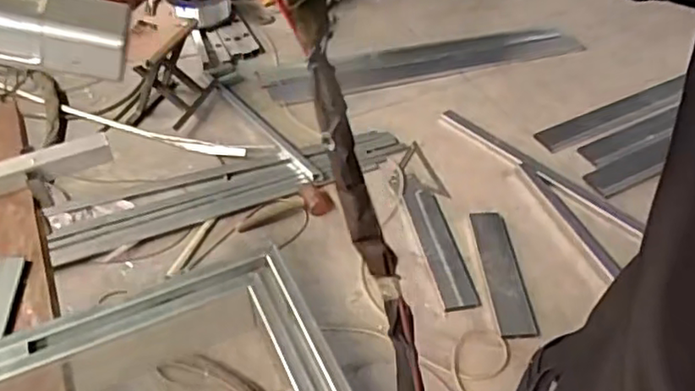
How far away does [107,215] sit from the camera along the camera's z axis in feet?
6.203

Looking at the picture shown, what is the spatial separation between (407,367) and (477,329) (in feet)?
2.137

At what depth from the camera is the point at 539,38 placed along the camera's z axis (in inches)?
97.71

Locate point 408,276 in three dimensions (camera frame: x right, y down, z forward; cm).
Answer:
(17.0, 22.4, 173.8)

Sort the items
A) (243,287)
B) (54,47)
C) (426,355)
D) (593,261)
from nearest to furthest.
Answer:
(54,47)
(243,287)
(426,355)
(593,261)

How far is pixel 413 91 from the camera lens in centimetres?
231.5

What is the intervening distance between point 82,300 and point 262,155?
709 mm

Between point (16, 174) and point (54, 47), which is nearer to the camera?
point (54, 47)

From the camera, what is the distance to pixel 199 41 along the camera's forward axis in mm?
2556

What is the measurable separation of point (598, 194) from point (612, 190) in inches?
1.73

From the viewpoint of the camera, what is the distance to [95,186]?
1.975 m

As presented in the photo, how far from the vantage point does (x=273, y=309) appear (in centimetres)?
79.4

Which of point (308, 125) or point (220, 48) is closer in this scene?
point (308, 125)

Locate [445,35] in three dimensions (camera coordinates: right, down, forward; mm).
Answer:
(388, -633, 2488)

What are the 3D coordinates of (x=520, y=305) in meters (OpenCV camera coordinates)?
(0.460, 0.291, 1.665)

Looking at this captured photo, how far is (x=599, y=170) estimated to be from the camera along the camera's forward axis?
6.456ft

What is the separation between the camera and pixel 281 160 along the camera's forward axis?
2.061 meters

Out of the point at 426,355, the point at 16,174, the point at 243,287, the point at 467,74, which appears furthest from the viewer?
the point at 467,74

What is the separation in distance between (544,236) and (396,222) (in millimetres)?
432

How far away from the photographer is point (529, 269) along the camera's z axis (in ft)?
5.733

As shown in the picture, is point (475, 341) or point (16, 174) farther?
point (475, 341)

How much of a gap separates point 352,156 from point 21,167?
0.571 metres

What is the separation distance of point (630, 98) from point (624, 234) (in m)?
0.626
